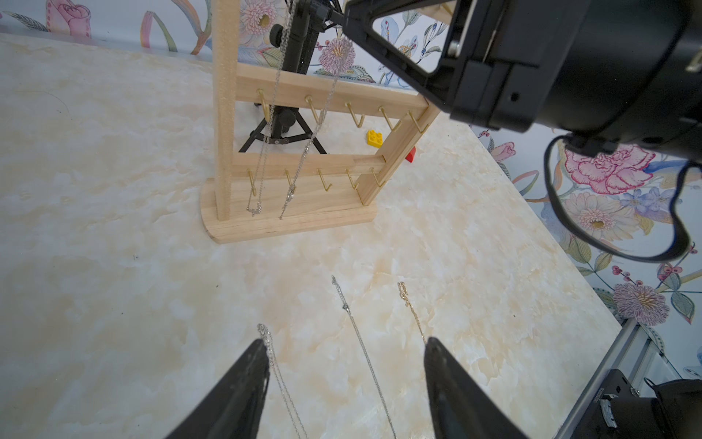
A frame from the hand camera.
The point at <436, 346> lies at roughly 87 mm from the camera.
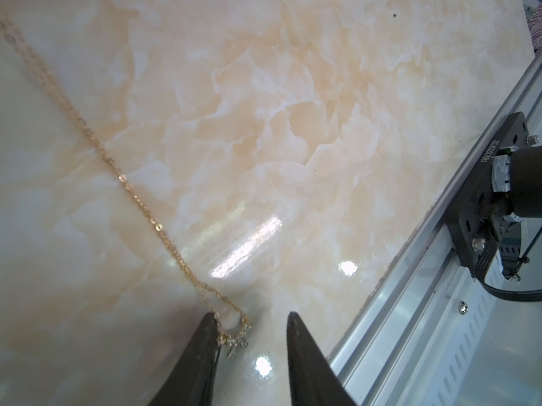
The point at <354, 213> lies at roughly 147 mm from the camera.
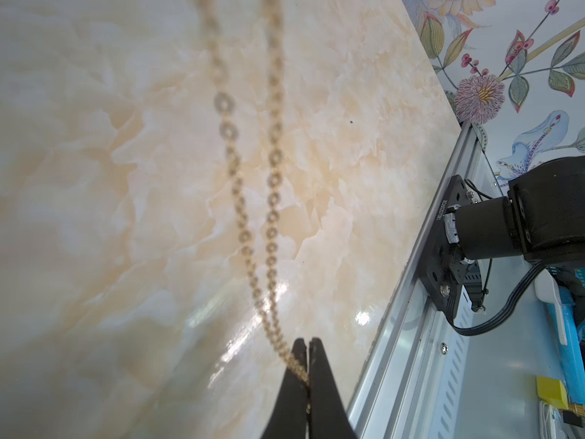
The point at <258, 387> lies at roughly 132 mm from the camera.
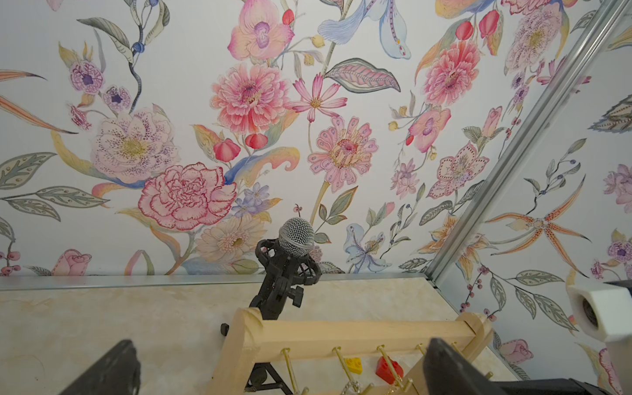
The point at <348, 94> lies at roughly 527 mm from the camera.
